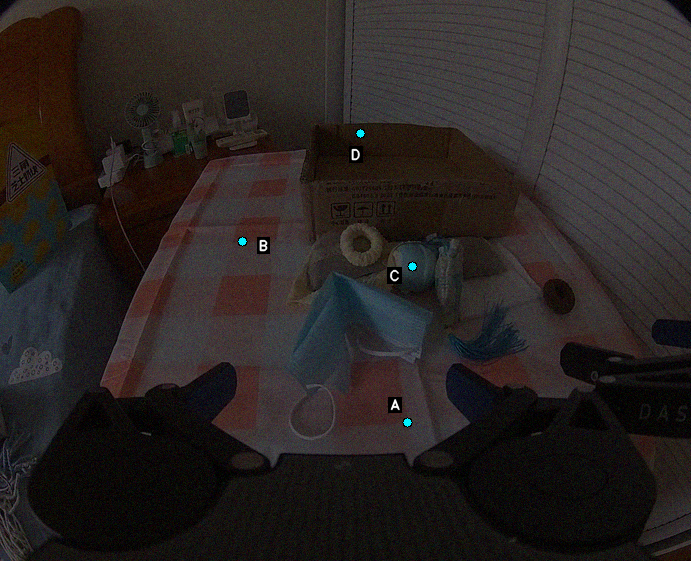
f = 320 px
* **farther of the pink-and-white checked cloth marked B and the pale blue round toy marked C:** The pink-and-white checked cloth
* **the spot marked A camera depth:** 0.218 meters
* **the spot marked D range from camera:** 0.510 meters
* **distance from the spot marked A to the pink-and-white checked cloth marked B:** 0.279 meters
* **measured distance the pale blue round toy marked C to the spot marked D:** 0.335 meters
